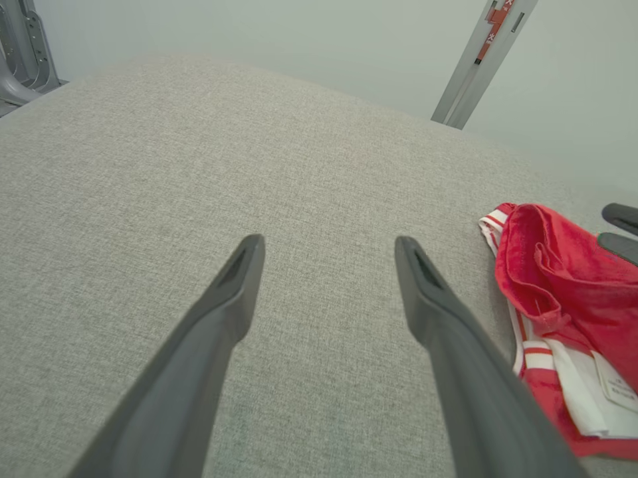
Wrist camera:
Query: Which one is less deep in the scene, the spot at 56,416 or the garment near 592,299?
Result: the spot at 56,416
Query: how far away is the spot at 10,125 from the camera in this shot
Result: approximately 266 millimeters
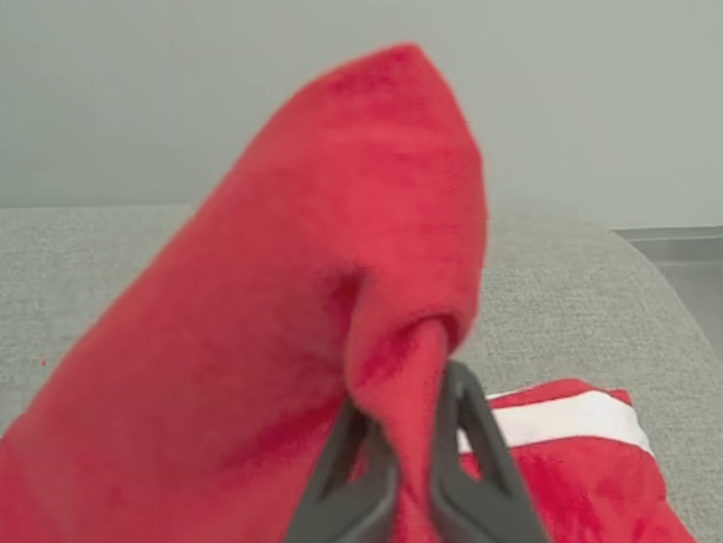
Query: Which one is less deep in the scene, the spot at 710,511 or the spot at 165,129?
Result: the spot at 710,511
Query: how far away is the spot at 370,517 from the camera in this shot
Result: approximately 76 millimeters
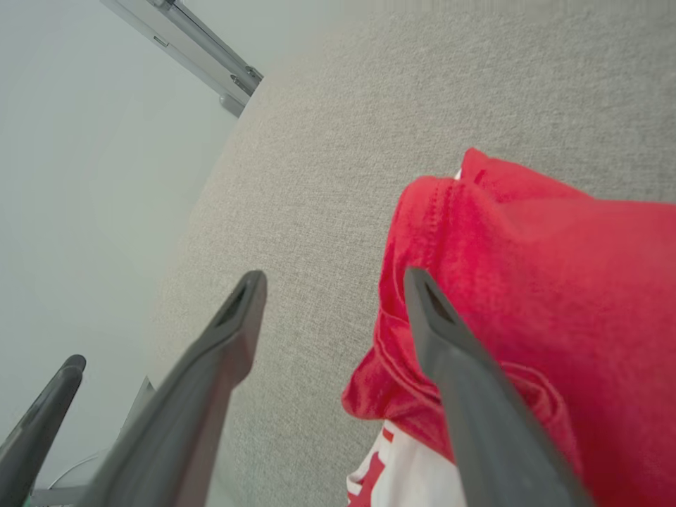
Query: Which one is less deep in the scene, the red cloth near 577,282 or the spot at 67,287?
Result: the red cloth near 577,282
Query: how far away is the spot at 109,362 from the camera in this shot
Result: approximately 910 millimeters
